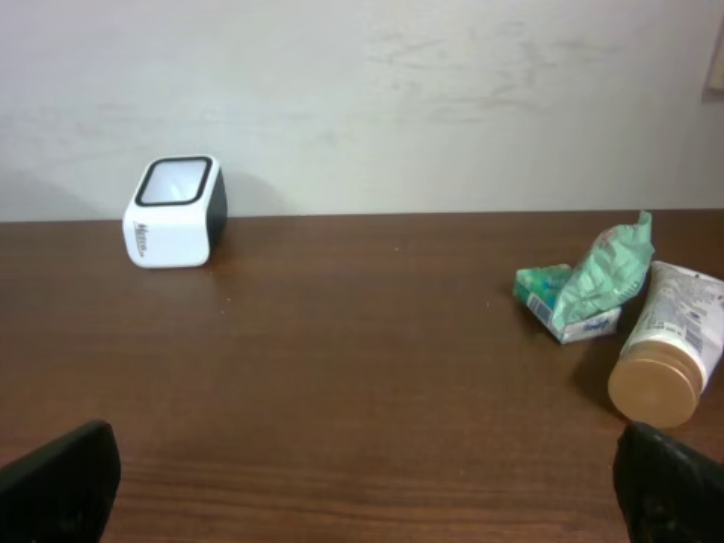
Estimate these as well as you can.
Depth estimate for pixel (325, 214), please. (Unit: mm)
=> ~642 millimetres.
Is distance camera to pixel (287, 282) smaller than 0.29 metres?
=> No.
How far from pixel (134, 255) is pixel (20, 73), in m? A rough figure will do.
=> ~0.28 metres.
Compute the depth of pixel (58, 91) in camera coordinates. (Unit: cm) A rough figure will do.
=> ~59 centimetres.
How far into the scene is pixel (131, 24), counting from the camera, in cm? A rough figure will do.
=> ~54 centimetres.
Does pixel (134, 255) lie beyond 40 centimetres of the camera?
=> Yes.
